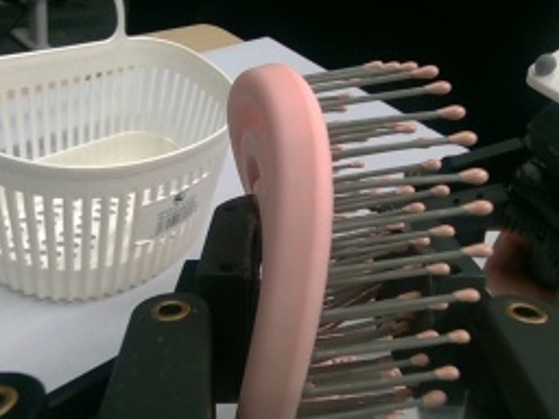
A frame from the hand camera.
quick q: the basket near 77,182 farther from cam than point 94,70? nope
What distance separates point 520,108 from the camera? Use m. 1.200
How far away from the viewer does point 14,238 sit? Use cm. 22.8
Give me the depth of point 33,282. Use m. 0.248
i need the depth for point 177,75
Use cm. 32.1
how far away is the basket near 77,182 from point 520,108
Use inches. 49.0
